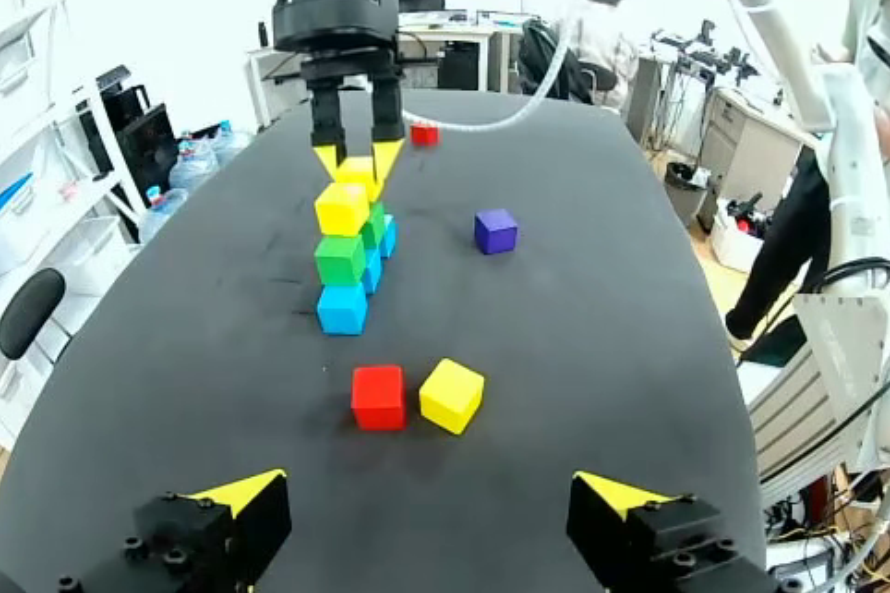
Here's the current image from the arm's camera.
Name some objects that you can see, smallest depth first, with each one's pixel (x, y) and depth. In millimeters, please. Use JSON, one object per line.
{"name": "red cube", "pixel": [377, 399], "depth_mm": 236}
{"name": "green cube", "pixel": [340, 261], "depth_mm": 277}
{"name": "blue cube", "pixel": [342, 309], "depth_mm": 285}
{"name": "green cube", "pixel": [372, 231], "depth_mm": 309}
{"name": "blue cube", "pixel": [372, 276], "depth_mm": 320}
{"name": "purple cube", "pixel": [495, 231], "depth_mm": 341}
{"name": "red cube", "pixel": [420, 133], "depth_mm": 517}
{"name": "black chair", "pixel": [538, 50], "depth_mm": 1039}
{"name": "plastic water bottle", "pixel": [163, 207], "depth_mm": 1207}
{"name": "black chair", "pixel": [602, 80], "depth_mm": 1449}
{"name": "plastic water bottle", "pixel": [228, 143], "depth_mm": 1611}

